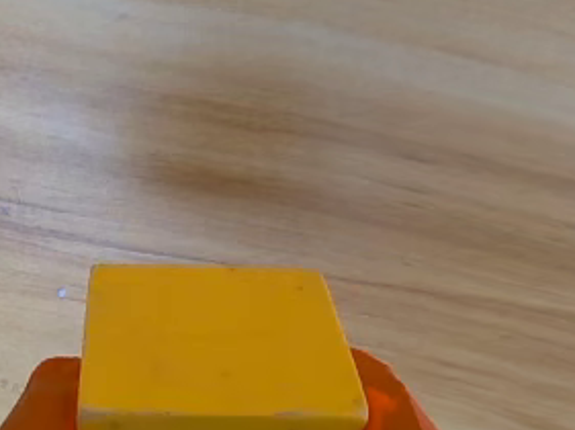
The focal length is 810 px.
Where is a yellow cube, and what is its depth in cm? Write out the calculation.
Position in the image: (217, 402)
Edge pixels: (78, 421), (367, 421)
Apparent size = 367 - 78 = 289 px
Actual size ≈ 4.0 cm
Depth = focal length * actual size / apparent size = 810 * 4.0 / 289 = 11.2 cm
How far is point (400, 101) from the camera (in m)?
0.208
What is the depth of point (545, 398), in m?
0.244
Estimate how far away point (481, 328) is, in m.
0.235
